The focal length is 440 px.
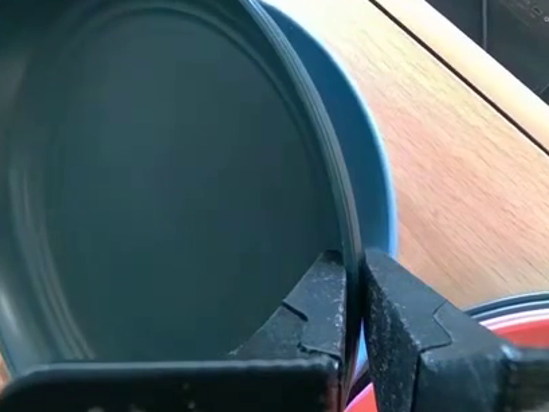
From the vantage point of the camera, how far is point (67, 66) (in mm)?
169

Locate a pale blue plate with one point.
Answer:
[373, 181]

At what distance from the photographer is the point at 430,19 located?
30.0 centimetres

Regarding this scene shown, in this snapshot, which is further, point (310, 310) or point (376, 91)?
point (376, 91)

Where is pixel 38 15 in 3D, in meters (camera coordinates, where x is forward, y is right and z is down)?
(0.162, -0.085, -0.069)

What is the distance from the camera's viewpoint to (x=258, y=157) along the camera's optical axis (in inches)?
5.03

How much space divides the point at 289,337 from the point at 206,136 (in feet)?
0.29

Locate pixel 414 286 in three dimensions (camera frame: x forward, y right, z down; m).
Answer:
(0.080, 0.026, 0.015)

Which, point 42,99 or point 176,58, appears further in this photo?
point 42,99

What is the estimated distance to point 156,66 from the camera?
0.15 metres

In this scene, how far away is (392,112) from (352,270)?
10.5 centimetres

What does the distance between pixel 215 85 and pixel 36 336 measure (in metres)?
0.13

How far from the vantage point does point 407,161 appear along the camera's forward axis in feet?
0.57

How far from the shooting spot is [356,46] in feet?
0.59

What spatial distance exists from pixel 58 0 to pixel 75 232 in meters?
0.09

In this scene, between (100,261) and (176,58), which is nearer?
(176,58)

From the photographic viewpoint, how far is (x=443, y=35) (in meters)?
0.29

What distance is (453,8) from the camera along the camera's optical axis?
60.3 centimetres
